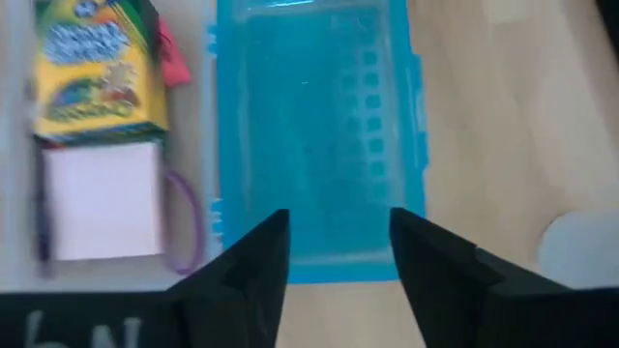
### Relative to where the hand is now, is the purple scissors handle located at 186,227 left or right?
left

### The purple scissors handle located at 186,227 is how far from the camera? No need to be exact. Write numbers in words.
two hundred twenty-eight millimetres

